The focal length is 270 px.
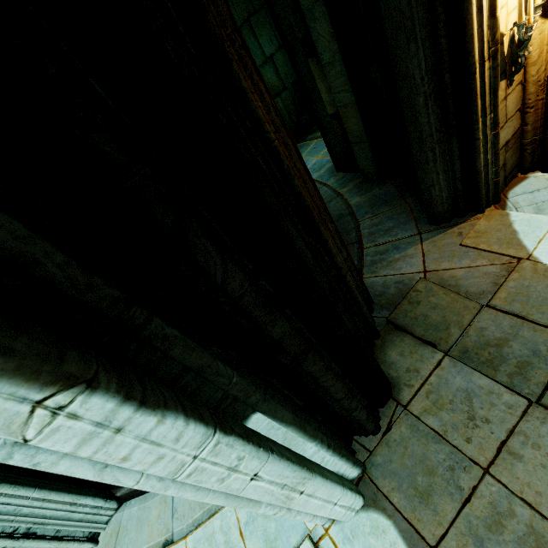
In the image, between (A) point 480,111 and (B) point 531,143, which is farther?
(B) point 531,143

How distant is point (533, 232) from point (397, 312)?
2.03m

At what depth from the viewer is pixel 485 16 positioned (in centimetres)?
273

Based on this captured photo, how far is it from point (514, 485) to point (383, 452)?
1.06 meters

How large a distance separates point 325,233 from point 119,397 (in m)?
2.07

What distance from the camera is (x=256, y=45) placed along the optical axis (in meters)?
8.62

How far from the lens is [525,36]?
2.96 meters

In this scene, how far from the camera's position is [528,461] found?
2357mm

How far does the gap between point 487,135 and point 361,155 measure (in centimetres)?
273

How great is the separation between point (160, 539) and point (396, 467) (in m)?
3.14

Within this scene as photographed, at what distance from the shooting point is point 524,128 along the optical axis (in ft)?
12.5

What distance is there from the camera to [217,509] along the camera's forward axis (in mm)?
3391

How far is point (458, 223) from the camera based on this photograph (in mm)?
4301

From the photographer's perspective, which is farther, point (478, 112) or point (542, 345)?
point (478, 112)

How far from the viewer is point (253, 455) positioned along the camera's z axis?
1510 mm

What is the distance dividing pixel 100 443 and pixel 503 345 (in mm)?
3700

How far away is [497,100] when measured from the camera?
10.6 ft

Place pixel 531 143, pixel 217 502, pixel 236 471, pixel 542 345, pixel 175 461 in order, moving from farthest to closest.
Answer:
pixel 531 143
pixel 542 345
pixel 217 502
pixel 236 471
pixel 175 461

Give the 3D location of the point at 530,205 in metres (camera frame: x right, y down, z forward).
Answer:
(3.62, -0.96, 3.87)

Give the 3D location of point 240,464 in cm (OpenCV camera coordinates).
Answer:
(-18, 102, 147)

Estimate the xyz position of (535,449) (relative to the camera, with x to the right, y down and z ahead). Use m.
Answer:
(2.27, 1.52, 2.38)

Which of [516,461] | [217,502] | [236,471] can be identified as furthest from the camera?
[516,461]
